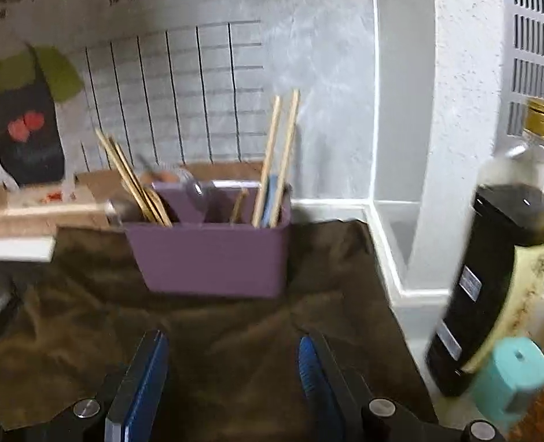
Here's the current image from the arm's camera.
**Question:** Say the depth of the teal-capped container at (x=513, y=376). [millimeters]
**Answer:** Approximately 175 millimeters.

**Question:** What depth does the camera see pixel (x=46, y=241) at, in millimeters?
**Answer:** Estimated at 540 millimeters.

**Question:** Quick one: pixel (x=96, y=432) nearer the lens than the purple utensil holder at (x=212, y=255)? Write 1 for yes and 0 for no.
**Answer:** 1

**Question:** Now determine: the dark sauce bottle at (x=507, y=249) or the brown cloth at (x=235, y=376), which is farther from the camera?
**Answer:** That's the brown cloth.

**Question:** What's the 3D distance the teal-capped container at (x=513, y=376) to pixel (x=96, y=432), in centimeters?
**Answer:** I get 23.3 centimeters.

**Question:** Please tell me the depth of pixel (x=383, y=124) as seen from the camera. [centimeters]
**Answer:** It's roughly 41.9 centimeters from the lens.

